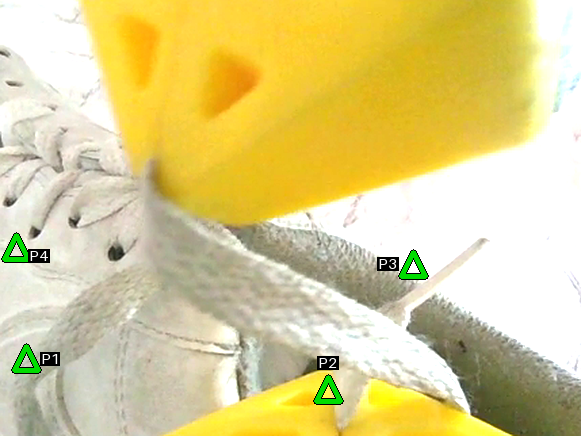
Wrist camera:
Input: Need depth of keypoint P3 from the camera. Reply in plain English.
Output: Looks like 23.3 centimeters.
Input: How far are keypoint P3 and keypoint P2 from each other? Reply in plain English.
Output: Estimated: 15.8 centimeters.
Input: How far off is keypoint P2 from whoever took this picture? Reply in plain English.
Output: I'd estimate 8.3 centimeters.
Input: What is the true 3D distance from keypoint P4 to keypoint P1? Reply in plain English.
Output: Straight line: 2.4 centimeters.
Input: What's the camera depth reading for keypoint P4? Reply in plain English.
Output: Roughly 11.9 centimeters.
